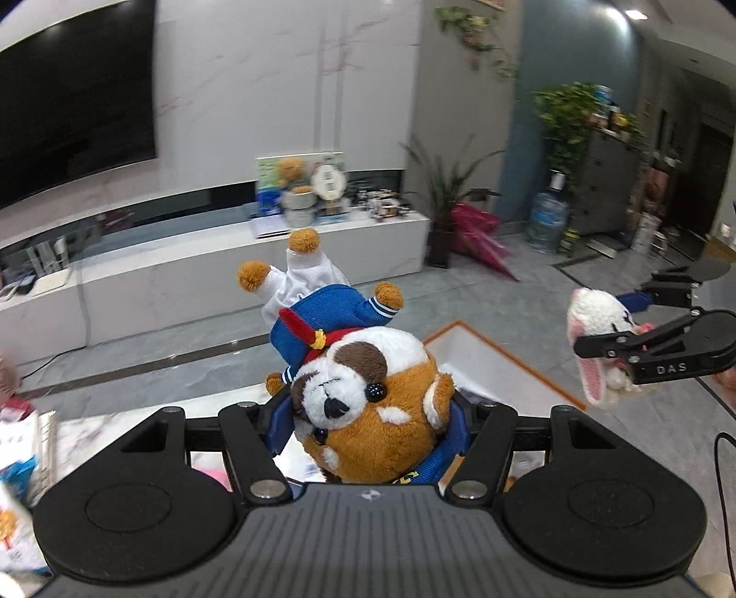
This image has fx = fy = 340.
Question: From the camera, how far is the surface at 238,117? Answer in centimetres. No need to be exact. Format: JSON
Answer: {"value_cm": 116}

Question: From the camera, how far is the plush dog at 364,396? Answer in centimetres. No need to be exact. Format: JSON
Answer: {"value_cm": 12}

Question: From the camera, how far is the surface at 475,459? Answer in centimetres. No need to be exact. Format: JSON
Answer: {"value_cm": 7}

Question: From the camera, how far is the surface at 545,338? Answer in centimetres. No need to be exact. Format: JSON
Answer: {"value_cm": 139}

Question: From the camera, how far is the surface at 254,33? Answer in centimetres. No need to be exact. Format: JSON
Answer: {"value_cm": 97}

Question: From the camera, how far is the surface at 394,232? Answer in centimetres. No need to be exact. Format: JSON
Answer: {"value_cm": 155}

